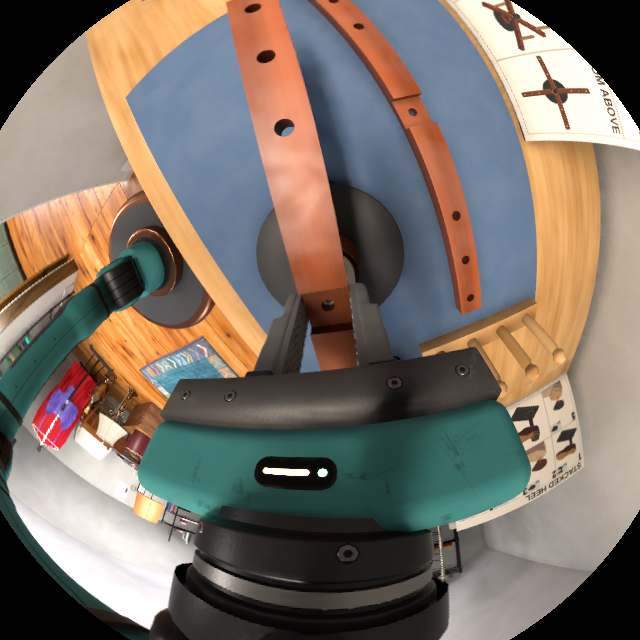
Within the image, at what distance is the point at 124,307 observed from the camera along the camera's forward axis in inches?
18.40

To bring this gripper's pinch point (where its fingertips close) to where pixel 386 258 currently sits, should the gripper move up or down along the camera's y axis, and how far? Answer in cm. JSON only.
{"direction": "up", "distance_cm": 4.9}

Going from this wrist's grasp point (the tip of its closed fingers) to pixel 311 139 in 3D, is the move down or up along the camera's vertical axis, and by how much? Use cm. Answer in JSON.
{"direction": "up", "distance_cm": 7.5}

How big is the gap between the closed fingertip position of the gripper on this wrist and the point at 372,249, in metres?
0.092

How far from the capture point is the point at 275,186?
99mm

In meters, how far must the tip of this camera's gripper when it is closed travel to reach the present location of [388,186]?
0.134

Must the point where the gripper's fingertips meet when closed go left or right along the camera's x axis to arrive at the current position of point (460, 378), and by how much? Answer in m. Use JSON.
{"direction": "right", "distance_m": 0.033}

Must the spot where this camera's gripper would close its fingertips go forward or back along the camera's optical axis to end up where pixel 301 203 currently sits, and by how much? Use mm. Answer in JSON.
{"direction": "back", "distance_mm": 48}

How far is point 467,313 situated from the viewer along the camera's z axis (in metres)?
0.255

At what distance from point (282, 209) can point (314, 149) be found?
0.117ft

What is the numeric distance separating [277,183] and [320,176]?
2.2 cm

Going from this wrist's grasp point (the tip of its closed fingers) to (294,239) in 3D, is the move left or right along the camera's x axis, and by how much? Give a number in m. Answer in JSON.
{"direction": "left", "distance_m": 0.019}

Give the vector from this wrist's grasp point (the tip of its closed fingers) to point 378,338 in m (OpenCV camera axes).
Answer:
(0.019, 0.021, -0.059)

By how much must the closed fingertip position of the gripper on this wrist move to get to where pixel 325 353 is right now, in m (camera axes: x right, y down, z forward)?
(-0.002, 0.037, 0.006)

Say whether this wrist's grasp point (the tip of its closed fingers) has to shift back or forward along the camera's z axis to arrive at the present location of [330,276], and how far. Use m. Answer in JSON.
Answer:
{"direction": "back", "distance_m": 0.026}

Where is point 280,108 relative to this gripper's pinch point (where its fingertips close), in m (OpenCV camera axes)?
(-0.025, -0.091, -0.078)

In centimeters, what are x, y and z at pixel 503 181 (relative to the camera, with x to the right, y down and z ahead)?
(20.5, -15.4, 15.6)

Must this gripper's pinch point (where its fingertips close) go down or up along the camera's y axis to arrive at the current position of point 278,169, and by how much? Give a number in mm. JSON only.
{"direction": "up", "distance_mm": 62}

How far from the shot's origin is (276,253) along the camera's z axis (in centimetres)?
21.7

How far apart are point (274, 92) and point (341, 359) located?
6.83 inches
